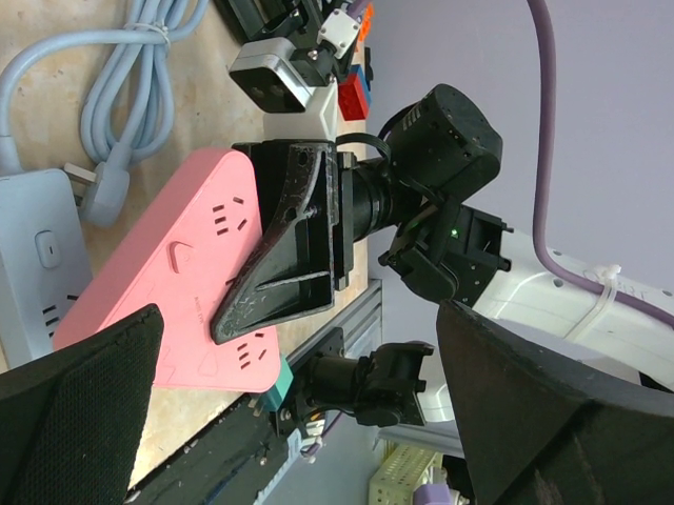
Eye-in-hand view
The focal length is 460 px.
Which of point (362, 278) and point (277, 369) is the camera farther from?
It's point (362, 278).
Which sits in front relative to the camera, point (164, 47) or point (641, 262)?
Point (164, 47) is nearer.
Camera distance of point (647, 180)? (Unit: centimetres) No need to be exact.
The camera is 67 cm from point (647, 180).
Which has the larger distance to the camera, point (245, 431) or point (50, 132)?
Point (245, 431) is more distant.
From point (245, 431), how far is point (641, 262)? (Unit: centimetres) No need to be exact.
61 cm
